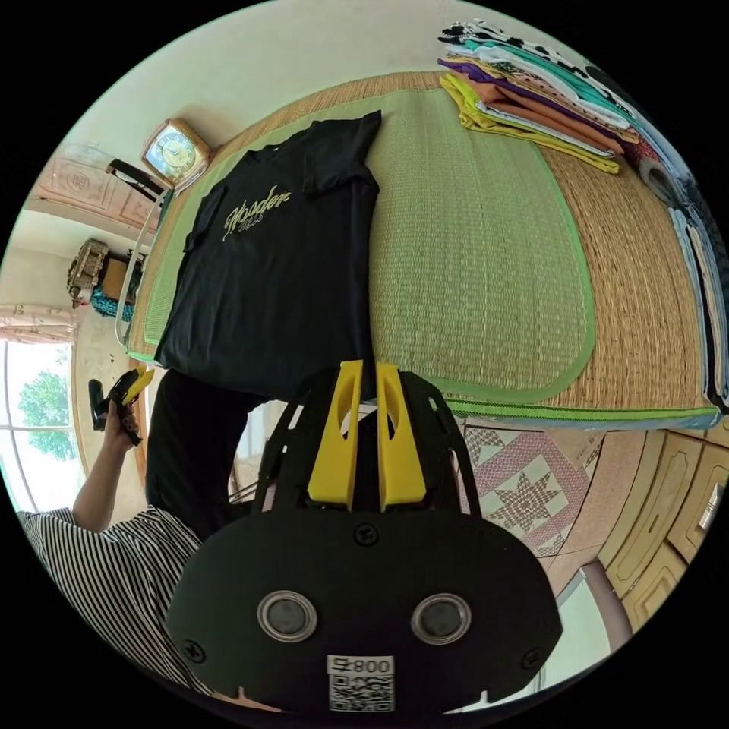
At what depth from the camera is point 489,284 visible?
0.706 feet

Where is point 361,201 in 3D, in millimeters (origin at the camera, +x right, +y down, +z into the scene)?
(0, -265, 265)

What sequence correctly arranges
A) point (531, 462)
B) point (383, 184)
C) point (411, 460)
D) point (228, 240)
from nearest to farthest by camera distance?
1. point (411, 460)
2. point (383, 184)
3. point (228, 240)
4. point (531, 462)

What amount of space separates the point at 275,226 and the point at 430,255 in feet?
1.003

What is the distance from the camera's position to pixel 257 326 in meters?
0.326

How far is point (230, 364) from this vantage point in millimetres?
344

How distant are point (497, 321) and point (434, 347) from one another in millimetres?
81

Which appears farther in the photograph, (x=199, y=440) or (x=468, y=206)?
(x=199, y=440)

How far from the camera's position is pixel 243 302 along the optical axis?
34.4 cm

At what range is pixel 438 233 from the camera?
23.7 centimetres

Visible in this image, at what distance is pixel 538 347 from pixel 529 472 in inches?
31.70

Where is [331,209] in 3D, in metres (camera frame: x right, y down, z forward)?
(-0.050, -0.276, 0.294)

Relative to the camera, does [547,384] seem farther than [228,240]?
No

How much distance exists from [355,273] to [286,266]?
5.18 inches

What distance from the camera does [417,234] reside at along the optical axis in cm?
24.6

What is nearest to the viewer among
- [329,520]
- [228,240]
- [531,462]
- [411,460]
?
[329,520]

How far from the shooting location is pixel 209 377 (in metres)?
0.375

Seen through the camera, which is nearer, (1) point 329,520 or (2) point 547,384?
(1) point 329,520

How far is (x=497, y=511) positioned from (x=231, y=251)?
1274 mm

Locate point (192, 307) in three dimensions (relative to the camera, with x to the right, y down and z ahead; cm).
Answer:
(-42.1, -16.2, 41.4)

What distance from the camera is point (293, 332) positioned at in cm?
29.9

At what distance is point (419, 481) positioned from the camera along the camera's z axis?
0.207 ft

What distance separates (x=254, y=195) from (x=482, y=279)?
0.555 m
